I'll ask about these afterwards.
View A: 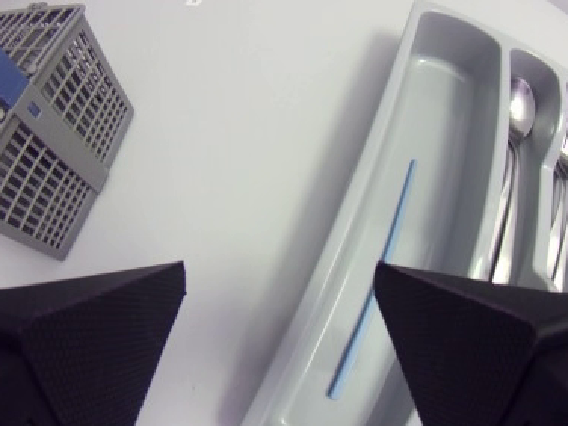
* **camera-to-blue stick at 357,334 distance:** 20 centimeters
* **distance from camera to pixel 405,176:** 24 centimeters
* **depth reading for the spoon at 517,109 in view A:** 24 centimeters
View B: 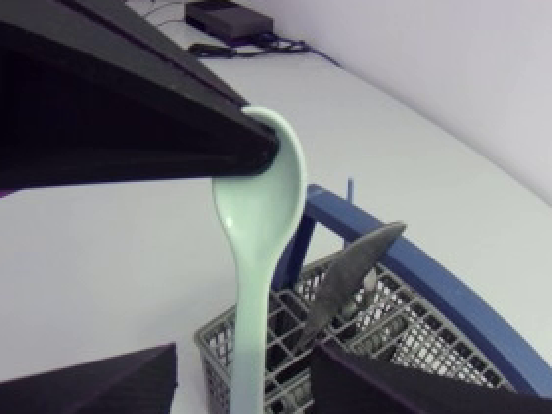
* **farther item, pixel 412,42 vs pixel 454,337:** Pixel 412,42
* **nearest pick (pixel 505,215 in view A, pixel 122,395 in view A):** Pixel 122,395 in view A
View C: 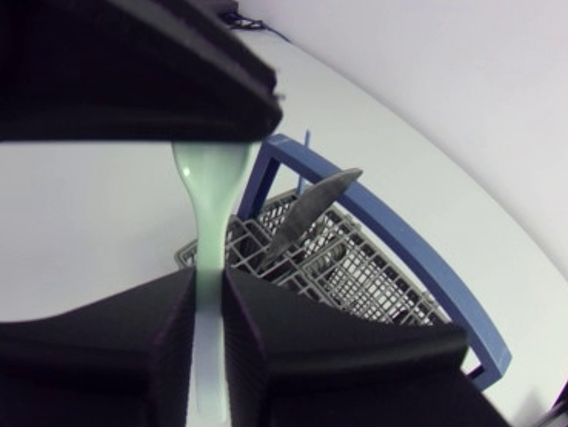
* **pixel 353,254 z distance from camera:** 29 centimeters
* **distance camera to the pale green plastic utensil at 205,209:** 9 centimeters
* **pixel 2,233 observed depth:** 34 centimeters
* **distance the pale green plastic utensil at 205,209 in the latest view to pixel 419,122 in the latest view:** 70 centimeters
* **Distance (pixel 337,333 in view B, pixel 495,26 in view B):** 57 centimeters
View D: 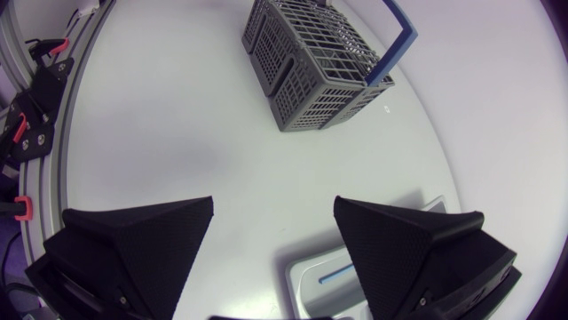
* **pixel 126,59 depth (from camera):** 24 centimeters
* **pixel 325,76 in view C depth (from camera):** 75 centimeters
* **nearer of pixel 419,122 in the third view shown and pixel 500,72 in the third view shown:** Pixel 500,72 in the third view shown
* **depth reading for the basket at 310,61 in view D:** 19 centimeters
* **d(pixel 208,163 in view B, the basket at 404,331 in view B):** 22 centimeters
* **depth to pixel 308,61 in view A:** 29 centimeters
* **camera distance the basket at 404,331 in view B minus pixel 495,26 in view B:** -32 centimeters
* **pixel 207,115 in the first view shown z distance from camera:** 27 centimeters
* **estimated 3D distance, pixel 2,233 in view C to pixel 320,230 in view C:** 38 centimeters
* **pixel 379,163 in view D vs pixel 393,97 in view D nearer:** Pixel 379,163 in view D
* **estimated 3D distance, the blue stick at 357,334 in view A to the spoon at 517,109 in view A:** 23 centimeters
